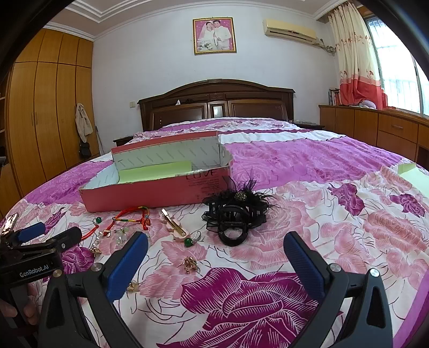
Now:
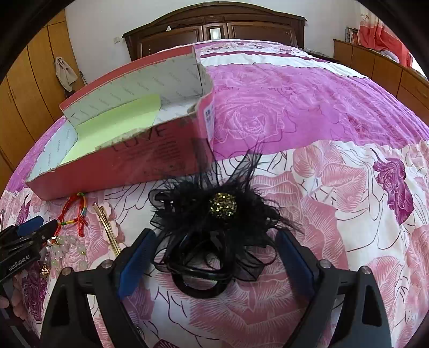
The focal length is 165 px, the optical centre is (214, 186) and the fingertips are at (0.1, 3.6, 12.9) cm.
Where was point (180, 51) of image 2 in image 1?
[208, 134]
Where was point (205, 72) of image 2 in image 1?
[225, 149]
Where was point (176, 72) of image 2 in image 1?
[205, 148]
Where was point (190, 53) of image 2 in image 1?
[215, 135]
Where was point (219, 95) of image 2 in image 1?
[233, 165]
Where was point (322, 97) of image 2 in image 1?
[297, 161]
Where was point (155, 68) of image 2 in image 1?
[191, 143]
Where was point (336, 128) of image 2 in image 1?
[304, 177]
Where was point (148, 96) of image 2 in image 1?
[183, 161]
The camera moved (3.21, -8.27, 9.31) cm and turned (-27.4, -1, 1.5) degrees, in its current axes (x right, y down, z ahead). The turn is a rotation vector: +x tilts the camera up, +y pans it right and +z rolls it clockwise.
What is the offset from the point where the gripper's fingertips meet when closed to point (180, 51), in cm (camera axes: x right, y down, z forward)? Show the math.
In image 1: (208, 134)
Lens distortion: too large to triangulate
Depth by eye ~ 15.9 cm
Right of the camera ~ -4.5 cm
Down from the camera ~ -17.7 cm
From the fingertips = (right, down, depth) - fingertips = (-4.5, -17.7, 15.9) - (0.1, 3.6, 12.9) = (-4.6, -21.3, 3.0) cm
Would the fingertips close on that exact spot? no
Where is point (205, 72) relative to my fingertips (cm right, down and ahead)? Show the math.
In image 1: (225, 149)
Lens distortion: too large to triangulate
Depth by eye ~ 16.4 cm
Right of the camera ~ -1.1 cm
Down from the camera ~ -13.6 cm
From the fingertips = (right, down, depth) - fingertips = (-1.1, -13.6, 16.4) - (0.1, 3.6, 12.9) = (-1.2, -17.2, 3.5) cm
Would the fingertips close on that exact spot? no
